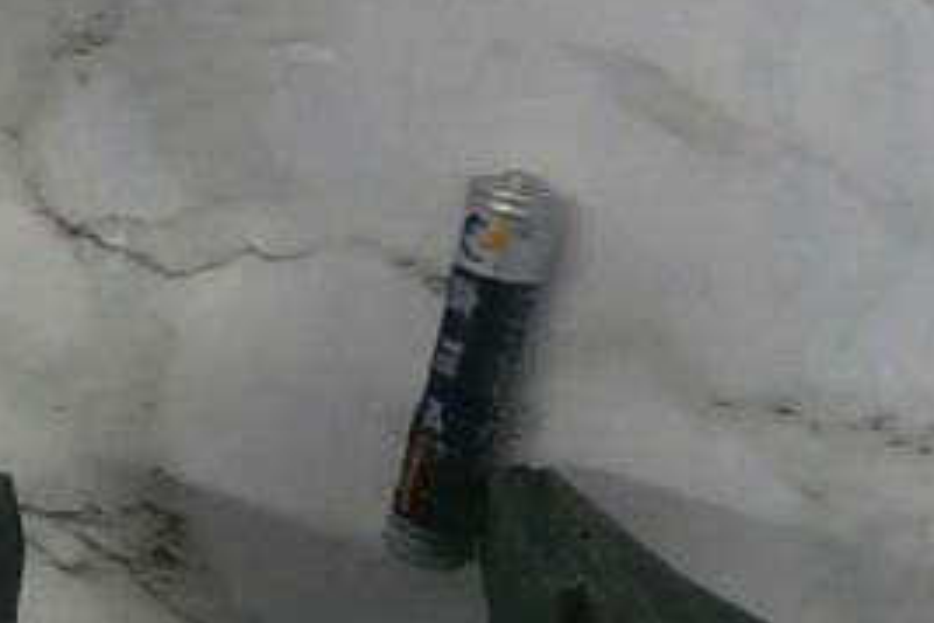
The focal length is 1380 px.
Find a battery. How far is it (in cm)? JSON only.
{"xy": [512, 222], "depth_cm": 14.2}
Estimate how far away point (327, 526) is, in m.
0.160
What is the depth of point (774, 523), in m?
0.145
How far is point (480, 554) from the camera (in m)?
0.155
